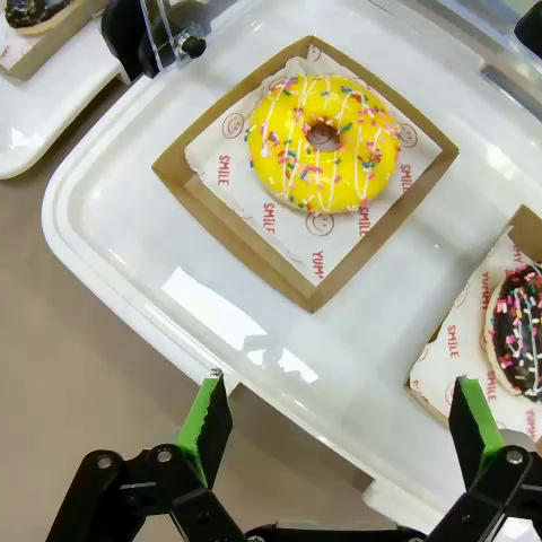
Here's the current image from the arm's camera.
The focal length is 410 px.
(1) Quick check: width of the yellow donut, in m? Answer in JSON.
Solution: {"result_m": 0.091}
(2) How far is the yellow donut from me, looking through this camera, in m? Answer in JSON.
Solution: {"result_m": 0.226}
